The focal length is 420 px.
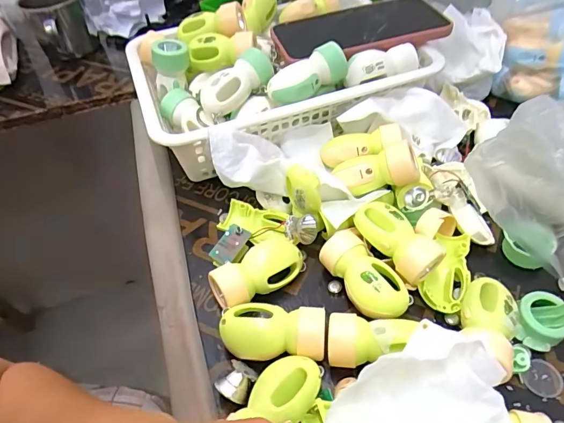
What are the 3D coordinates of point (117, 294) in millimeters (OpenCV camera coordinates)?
(-473, 239, 1218)

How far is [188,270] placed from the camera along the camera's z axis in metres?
0.335

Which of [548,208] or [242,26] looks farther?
[242,26]

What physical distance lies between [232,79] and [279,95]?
0.042 m

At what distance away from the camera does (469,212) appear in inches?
13.68

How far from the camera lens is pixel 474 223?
348 mm

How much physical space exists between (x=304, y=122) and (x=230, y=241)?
5.11 inches

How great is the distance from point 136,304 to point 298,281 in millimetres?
1041

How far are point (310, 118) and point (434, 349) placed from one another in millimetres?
233

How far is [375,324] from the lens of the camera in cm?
26.0

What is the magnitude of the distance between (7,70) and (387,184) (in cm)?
44.3

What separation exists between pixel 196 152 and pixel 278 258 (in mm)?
124

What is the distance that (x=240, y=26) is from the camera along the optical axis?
1.362 ft

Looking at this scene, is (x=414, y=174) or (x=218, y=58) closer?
(x=414, y=174)

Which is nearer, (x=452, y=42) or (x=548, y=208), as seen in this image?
(x=548, y=208)

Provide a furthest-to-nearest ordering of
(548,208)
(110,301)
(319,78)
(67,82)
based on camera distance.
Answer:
(110,301) > (67,82) > (319,78) > (548,208)

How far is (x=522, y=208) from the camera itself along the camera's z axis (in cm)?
28.7

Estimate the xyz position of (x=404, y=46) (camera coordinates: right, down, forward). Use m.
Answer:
(0.109, -0.147, 0.377)

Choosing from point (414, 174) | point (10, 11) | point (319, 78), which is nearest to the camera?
point (414, 174)

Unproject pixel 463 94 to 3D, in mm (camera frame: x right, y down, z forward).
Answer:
(189, -122, 440)

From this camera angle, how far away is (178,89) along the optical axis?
1.253 ft

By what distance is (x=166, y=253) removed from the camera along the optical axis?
1.118ft

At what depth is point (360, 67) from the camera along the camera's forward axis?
369 mm
